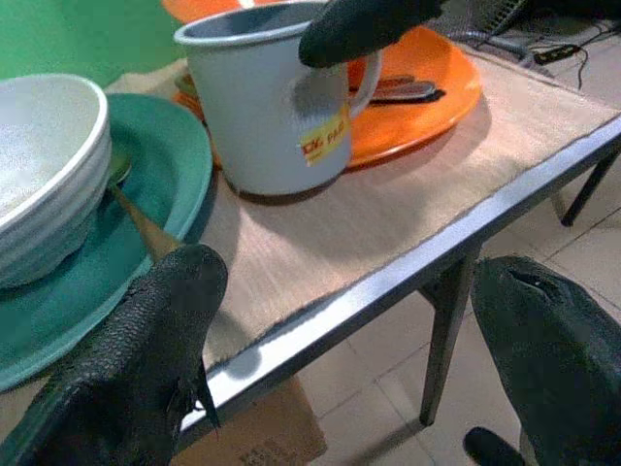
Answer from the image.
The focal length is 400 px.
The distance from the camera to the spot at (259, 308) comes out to 7.1 inches.
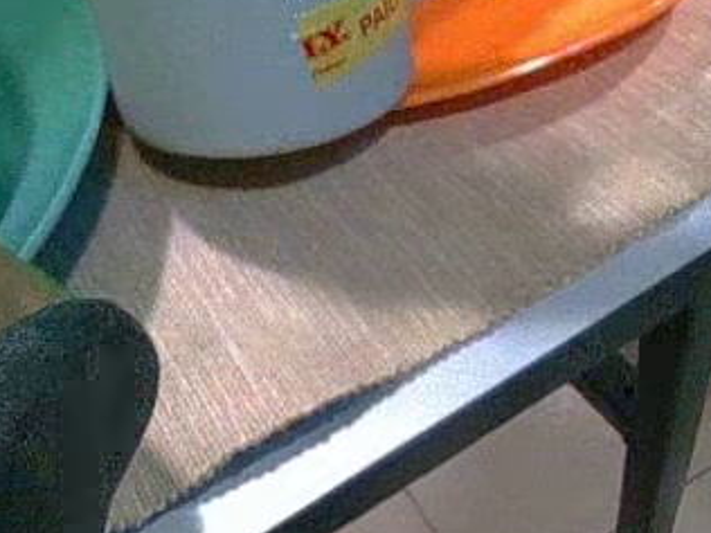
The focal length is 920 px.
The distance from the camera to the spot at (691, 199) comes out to 8.2 inches.
